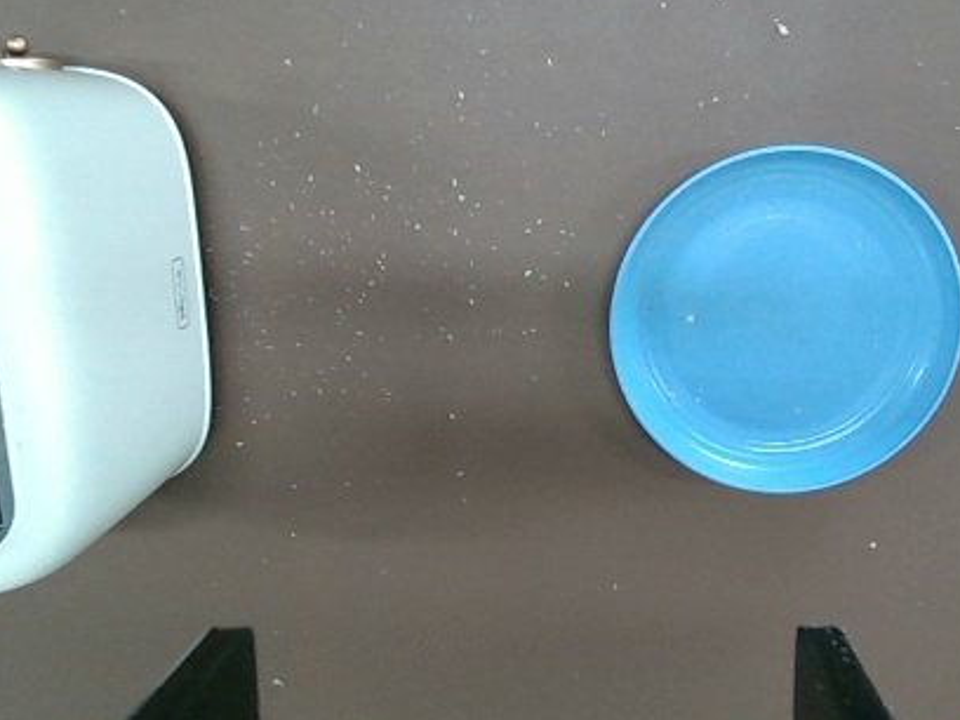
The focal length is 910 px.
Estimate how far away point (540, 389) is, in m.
0.533
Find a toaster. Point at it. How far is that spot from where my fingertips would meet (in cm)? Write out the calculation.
Where the fingertips would meet: pixel (530, 645), depth ≈ 16.4 cm
Toaster: pixel (10, 208), depth ≈ 34.7 cm
Ahead = object depth − fingertip depth = 34.7 − 16.4 = 18.3 cm
Right of the fingertips ≈ -21.1 cm
Down from the fingertips ≈ -9.8 cm
Straight-line distance = √(ahead² + right² + down²) = √(18.3² + (-21.1)² + (-9.8)²) = 29.6 cm
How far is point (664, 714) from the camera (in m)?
0.578
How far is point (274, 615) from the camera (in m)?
0.558
